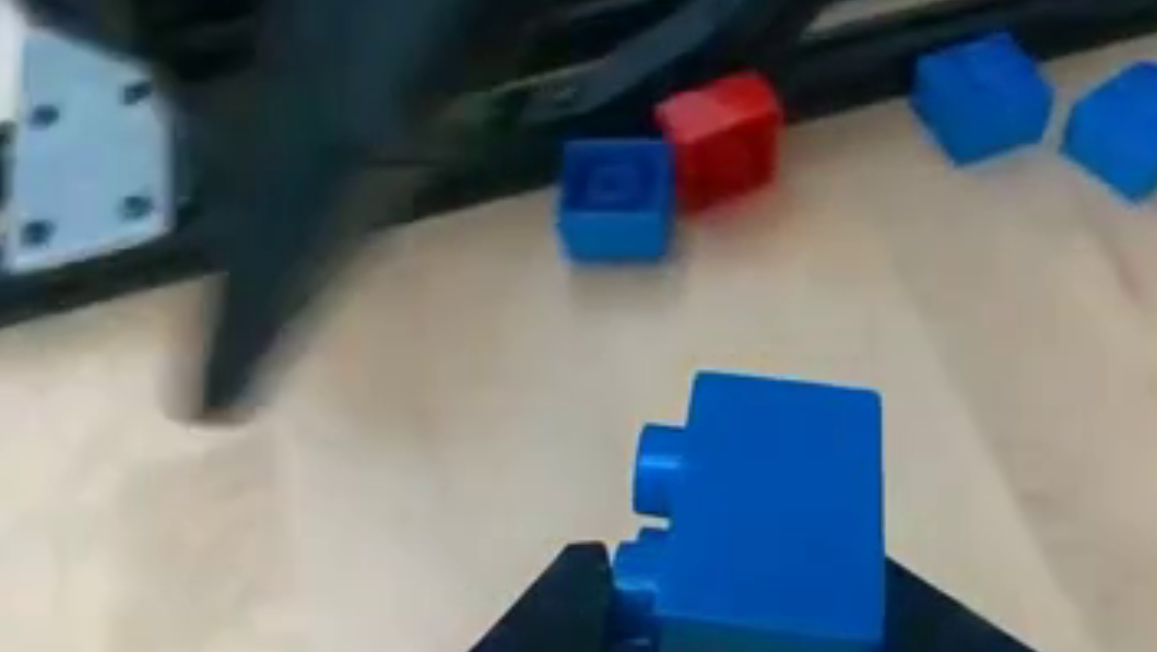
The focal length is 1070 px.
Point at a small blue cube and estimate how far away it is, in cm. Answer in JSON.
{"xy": [617, 172], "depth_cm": 31.1}
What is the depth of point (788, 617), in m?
0.09
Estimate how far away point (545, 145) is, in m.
0.33
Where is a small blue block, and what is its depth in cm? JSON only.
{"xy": [1142, 122], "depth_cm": 31.1}
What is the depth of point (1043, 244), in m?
0.31
